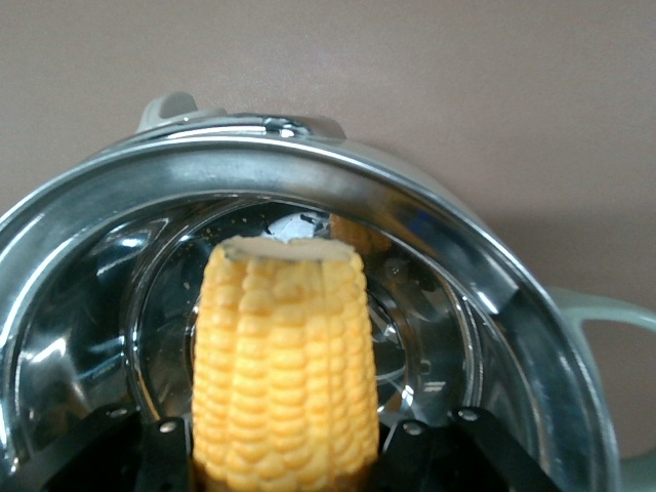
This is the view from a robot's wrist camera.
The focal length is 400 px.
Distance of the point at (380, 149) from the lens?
23.7 cm
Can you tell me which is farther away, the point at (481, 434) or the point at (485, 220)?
the point at (485, 220)
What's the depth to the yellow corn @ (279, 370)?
9.8 cm
